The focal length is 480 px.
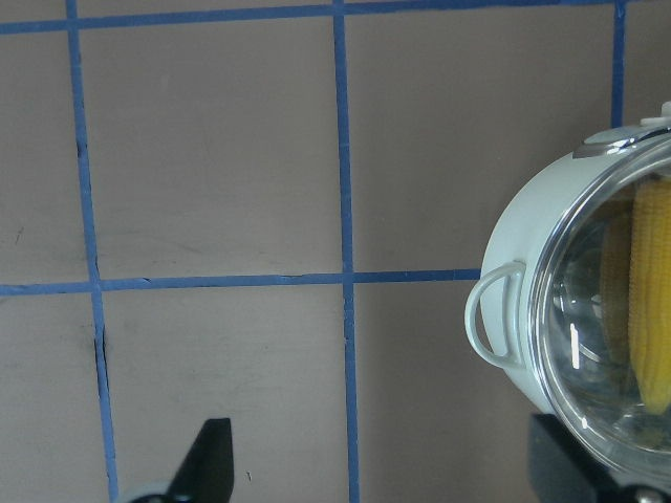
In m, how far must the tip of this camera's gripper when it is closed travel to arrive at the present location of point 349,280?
0.291

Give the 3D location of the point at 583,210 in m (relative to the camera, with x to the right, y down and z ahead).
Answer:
(0.154, -0.026, 0.306)

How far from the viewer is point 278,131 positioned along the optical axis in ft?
1.437

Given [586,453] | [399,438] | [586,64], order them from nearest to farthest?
[586,453] → [586,64] → [399,438]

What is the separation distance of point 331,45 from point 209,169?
0.511ft

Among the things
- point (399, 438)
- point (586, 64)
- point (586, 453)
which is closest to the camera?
point (586, 453)

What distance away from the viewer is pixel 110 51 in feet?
1.429

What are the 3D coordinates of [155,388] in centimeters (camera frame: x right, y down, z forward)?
(-17.8, 13.3, 46.8)

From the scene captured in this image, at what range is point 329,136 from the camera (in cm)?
43.7

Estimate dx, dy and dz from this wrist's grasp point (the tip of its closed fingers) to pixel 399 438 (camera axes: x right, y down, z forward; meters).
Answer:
(0.045, 0.122, 0.304)

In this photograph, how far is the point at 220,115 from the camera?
1.438 ft

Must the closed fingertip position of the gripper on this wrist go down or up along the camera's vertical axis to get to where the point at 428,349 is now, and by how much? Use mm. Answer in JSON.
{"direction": "down", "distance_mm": 34}

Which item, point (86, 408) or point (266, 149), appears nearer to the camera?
point (266, 149)

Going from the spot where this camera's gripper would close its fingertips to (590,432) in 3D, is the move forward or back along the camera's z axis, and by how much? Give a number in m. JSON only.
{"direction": "forward", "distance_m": 0.161}

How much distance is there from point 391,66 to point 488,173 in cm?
12.8

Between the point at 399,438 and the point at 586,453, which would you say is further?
the point at 399,438

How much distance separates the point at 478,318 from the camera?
1.471ft

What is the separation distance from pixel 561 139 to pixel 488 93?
0.253ft

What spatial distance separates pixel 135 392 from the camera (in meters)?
0.469

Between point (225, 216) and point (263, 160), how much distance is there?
62 millimetres

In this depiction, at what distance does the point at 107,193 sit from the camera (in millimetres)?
449

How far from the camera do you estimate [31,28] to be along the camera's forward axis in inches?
17.15

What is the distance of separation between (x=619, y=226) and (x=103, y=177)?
17.73 inches

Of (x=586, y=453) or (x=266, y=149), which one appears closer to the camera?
(x=586, y=453)

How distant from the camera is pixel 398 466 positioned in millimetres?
467

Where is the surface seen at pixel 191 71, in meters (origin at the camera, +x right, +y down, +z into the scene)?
(-0.133, -0.161, 0.435)

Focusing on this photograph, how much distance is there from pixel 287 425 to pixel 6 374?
28.0 cm
